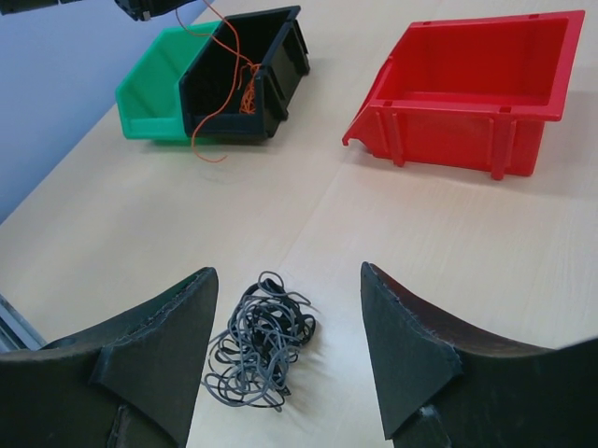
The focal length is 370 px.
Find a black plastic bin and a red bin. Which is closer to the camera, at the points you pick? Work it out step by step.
Black plastic bin: at (290, 65), depth ≈ 46.9 cm
Red bin: at (463, 95), depth ≈ 38.4 cm
Compare the depths: 38.4 < 46.9
Closer to the camera: red bin
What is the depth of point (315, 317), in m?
0.312
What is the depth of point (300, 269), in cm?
34.3
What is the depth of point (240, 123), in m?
0.431
